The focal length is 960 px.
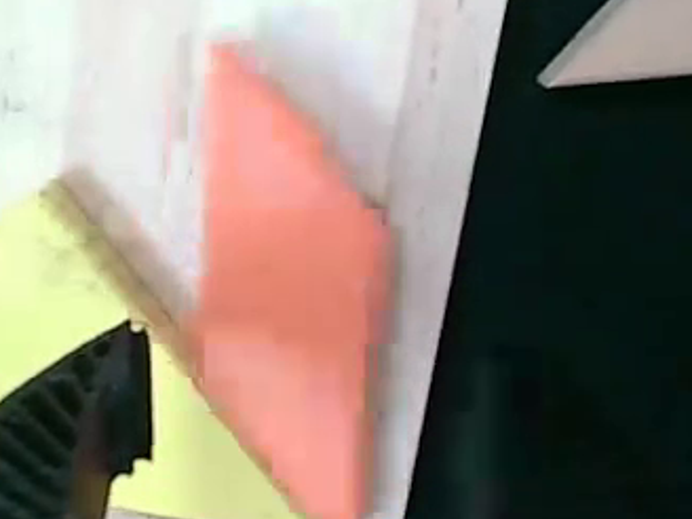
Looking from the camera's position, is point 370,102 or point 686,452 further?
point 686,452

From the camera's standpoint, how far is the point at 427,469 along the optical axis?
154mm

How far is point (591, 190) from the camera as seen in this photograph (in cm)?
13.9

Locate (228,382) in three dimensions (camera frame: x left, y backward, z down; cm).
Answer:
(1.8, -14.6, 1.9)

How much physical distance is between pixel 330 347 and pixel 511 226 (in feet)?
0.103

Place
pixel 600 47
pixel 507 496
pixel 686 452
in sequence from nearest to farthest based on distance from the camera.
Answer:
pixel 507 496 → pixel 600 47 → pixel 686 452

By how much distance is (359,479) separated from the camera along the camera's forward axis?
0.149m

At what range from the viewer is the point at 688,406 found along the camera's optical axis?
0.151 m

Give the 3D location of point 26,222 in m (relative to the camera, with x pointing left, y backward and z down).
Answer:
(0.047, -0.138, -0.005)

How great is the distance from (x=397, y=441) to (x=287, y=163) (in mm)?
45

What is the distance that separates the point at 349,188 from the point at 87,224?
0.128 ft

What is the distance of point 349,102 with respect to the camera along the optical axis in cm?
13.2

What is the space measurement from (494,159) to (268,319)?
1.56 inches

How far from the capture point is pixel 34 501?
3.73 inches

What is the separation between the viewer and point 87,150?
0.135 metres

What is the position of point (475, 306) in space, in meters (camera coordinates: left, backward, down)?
(-0.019, -0.145, 0.007)

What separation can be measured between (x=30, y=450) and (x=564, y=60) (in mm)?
84

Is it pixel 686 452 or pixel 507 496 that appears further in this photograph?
pixel 686 452

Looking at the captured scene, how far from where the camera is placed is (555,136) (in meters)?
0.137

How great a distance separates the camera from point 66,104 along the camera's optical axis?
132 millimetres

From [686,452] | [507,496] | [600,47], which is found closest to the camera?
[507,496]

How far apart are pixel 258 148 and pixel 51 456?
53 mm
